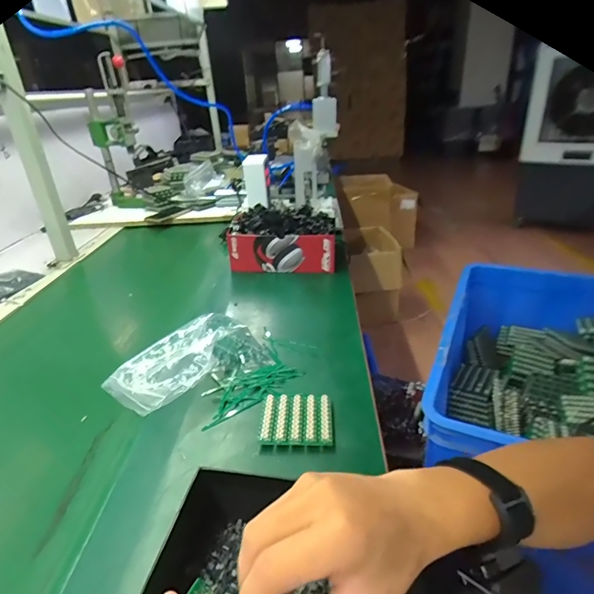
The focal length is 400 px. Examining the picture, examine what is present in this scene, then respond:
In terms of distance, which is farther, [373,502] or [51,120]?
[51,120]

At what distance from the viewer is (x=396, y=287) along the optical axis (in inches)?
78.77

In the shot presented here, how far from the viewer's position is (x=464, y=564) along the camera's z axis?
0.270 meters

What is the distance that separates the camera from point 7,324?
0.829m

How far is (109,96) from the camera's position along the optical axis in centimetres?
134.2

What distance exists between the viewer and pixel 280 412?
1.666 feet

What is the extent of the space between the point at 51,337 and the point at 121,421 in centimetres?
47.2

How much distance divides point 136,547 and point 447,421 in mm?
404

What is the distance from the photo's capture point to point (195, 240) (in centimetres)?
137.0

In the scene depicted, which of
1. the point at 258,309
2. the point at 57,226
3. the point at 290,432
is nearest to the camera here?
the point at 290,432

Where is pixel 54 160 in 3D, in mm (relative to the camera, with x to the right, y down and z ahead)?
(-970, -546, 1604)

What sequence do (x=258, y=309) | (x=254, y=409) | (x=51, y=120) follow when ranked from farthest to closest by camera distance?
(x=51, y=120), (x=258, y=309), (x=254, y=409)

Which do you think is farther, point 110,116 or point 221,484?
point 110,116

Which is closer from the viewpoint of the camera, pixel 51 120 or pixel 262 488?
pixel 262 488

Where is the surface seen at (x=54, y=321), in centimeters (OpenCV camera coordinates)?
(-53.7, 5.4, 88.8)

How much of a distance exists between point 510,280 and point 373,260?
860 millimetres

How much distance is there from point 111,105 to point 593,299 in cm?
157.4

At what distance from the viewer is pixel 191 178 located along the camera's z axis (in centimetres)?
136.1

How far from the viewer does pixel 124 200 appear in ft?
4.893

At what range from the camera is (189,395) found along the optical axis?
0.562m

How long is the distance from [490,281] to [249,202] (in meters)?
0.672

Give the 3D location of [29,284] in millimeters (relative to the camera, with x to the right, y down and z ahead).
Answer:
(-638, -30, 956)

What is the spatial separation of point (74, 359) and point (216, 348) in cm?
48.8
